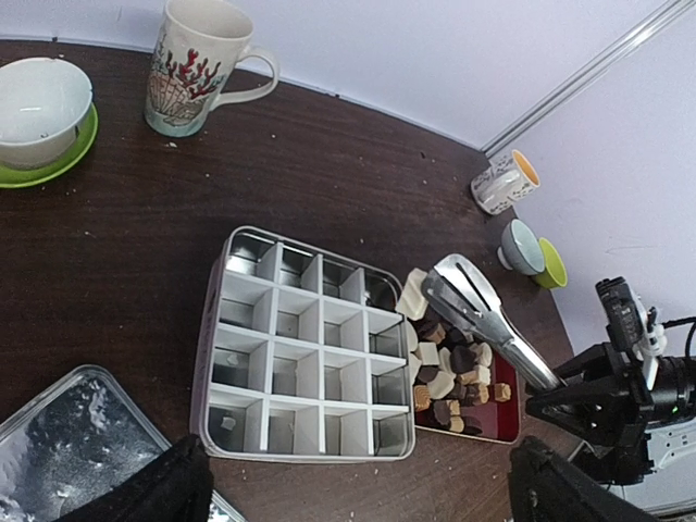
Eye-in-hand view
Q1. What lateral offset do the fingertips have to make up to be aligned with the green saucer at (51,171) in inches?
A1. 10.8 in left

Q2. In gripper-forward terms, how far away is the green saucer at (51,171) from the tips in inches?
A2. about 7.4 in

